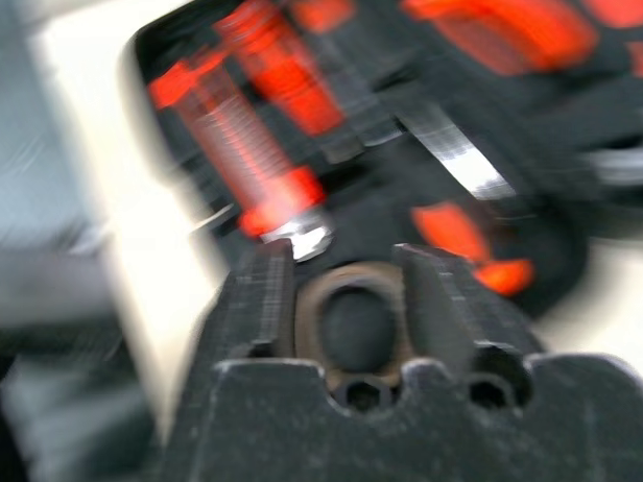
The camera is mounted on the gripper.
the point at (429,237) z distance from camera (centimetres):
18
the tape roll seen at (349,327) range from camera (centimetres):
16
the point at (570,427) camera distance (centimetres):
5
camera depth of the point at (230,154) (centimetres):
20
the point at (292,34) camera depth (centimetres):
23
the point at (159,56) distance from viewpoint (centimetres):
23
